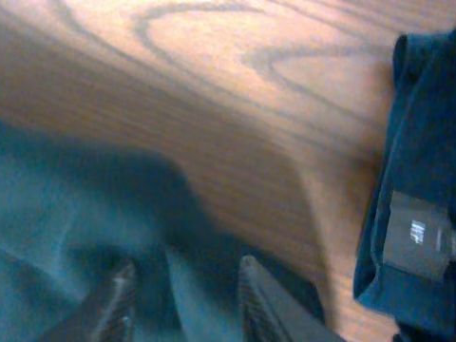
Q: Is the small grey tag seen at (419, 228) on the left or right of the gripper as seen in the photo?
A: Right.
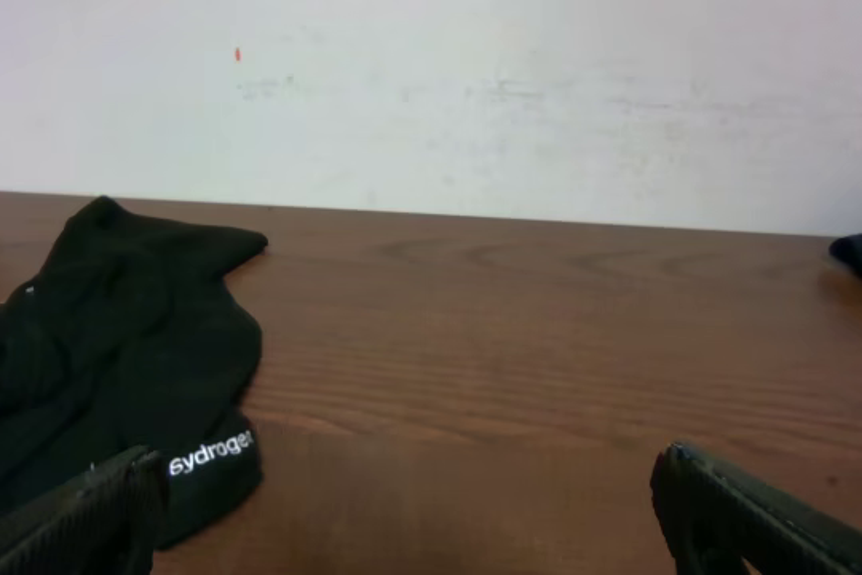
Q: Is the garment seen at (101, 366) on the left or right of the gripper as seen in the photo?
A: Left.
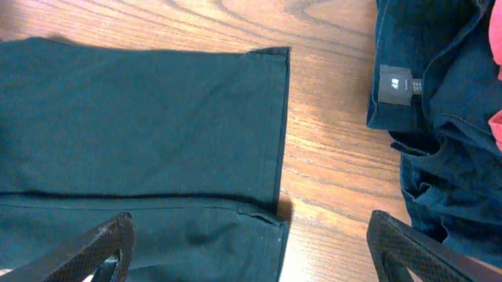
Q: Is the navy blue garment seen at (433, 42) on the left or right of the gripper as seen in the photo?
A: Right.
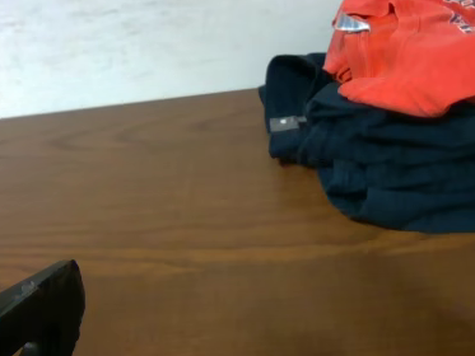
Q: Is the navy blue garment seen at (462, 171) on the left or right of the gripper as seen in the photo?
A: Right.
